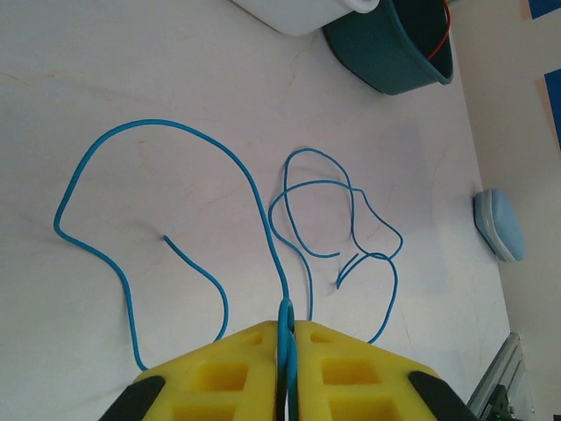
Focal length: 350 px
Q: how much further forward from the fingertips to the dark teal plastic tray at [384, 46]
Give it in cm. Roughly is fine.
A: Approximately 25 cm.
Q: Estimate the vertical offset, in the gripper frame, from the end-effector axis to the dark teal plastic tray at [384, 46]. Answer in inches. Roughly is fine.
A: 3 in up.
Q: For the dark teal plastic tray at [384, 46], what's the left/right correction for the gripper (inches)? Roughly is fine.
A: 3 in to the right.
